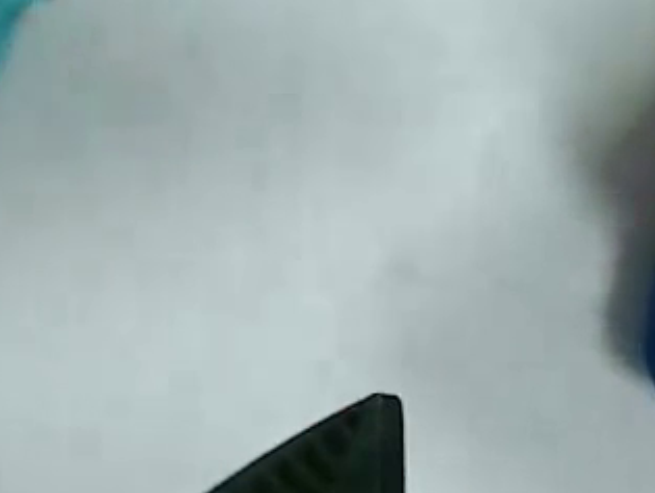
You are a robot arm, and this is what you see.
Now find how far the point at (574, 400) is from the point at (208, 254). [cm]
That's roughly 9.3 cm.

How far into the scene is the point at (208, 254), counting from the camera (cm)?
Roughly 21.5 cm from the viewpoint.

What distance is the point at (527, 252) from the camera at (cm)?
Roughly 22.3 cm.

